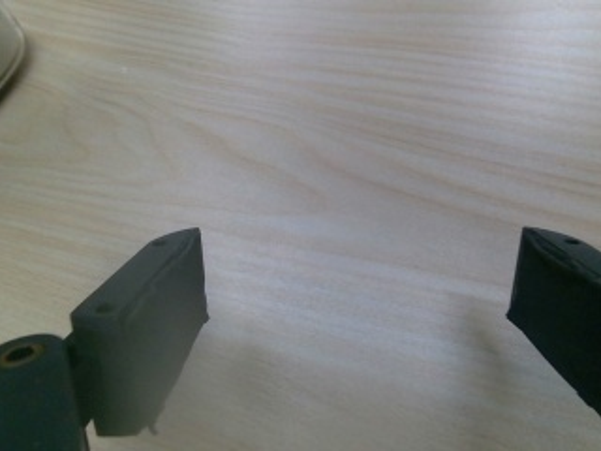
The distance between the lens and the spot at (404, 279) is 0.123 meters.
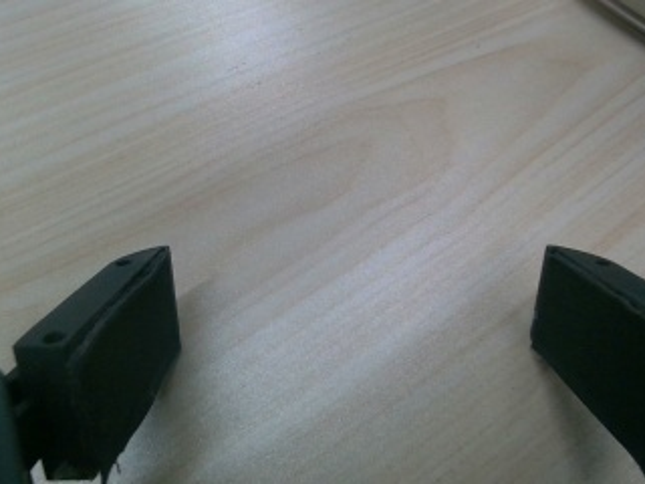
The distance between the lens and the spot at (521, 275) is 0.114 meters.
